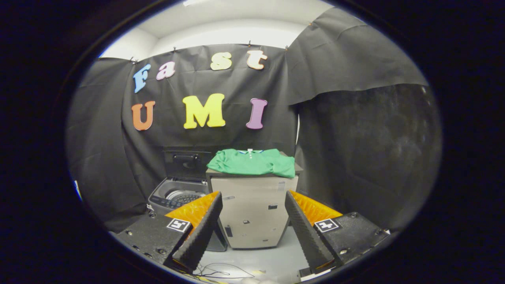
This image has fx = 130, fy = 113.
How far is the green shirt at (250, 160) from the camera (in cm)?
54.6
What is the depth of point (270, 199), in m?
0.493
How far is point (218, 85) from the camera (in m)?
0.922
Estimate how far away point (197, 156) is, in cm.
70.7
